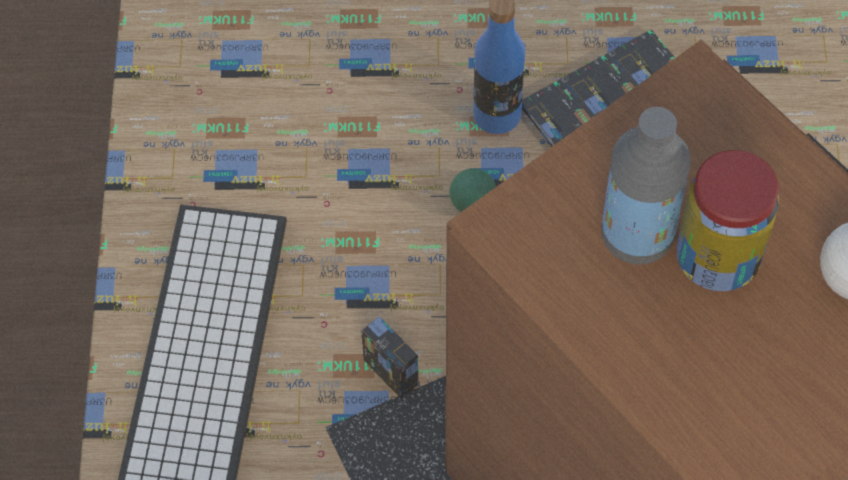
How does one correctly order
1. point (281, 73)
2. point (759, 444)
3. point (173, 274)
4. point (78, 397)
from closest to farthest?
1. point (759, 444)
2. point (173, 274)
3. point (281, 73)
4. point (78, 397)

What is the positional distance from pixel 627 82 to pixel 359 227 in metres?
0.386

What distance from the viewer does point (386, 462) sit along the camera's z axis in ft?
7.185

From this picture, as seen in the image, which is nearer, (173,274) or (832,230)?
(832,230)

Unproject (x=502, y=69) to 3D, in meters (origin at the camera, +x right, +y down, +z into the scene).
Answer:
(0.092, -0.200, 2.276)

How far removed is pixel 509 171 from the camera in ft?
7.786

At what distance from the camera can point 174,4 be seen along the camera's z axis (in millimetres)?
2498

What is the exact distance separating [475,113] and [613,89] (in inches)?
6.94

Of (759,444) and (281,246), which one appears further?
(281,246)

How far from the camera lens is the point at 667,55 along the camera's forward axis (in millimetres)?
2436

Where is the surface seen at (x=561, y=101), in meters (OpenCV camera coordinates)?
(0.170, -0.172, 2.405)

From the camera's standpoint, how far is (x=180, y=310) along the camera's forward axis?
226.6cm

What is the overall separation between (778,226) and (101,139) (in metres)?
2.015

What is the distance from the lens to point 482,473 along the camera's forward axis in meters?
2.062

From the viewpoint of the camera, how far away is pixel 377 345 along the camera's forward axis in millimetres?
2172

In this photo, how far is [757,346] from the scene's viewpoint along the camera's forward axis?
1634 millimetres

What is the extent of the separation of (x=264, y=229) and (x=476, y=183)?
0.259 metres

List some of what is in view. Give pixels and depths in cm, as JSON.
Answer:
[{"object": "bottle", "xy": [645, 189], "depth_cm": 156.4}, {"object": "jar", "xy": [728, 220], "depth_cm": 155.5}]
